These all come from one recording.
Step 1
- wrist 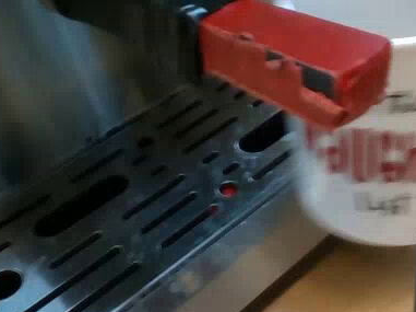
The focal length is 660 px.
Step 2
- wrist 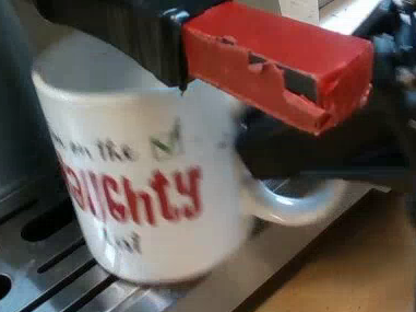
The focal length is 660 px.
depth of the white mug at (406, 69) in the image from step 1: 0.22 m
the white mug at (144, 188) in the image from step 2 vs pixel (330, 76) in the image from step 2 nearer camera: pixel (330, 76) in the image from step 2
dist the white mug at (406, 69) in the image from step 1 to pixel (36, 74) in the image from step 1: 0.20 m
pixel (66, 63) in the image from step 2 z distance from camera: 0.27 m
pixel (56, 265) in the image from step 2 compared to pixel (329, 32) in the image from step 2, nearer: pixel (329, 32) in the image from step 2
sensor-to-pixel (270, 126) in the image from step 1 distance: 0.38 m
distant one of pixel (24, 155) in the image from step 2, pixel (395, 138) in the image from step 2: pixel (24, 155) in the image from step 2
